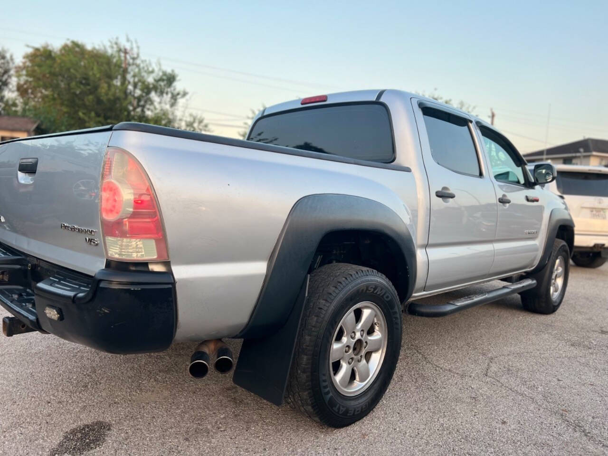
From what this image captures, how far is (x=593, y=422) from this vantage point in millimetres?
2662

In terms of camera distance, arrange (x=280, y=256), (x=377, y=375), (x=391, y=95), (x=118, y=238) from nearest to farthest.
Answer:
(x=118, y=238)
(x=280, y=256)
(x=377, y=375)
(x=391, y=95)

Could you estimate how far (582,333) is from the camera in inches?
174

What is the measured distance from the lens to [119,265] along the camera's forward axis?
1817 mm

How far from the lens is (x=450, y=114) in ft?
11.7

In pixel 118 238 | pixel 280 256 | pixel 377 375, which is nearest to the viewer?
pixel 118 238

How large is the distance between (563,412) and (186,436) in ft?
7.26

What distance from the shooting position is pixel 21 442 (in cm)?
219

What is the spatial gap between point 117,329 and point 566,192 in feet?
26.8

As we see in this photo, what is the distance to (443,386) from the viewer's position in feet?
9.95

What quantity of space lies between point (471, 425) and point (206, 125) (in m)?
33.3

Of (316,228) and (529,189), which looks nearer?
(316,228)

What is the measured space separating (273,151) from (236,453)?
145 centimetres

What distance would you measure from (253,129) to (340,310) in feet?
7.43

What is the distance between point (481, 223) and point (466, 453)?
1.82m

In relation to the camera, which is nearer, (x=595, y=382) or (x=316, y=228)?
(x=316, y=228)

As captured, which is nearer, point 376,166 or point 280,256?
point 280,256

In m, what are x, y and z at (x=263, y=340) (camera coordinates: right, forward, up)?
(-0.21, 2.35, -0.58)

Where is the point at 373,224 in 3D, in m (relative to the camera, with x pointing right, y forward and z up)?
(0.38, 2.54, 0.02)

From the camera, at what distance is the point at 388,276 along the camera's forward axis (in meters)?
3.05

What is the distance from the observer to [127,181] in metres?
1.78

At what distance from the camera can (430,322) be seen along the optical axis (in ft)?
14.8

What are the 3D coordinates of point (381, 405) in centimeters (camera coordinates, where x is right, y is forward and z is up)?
(47, 276, -107)
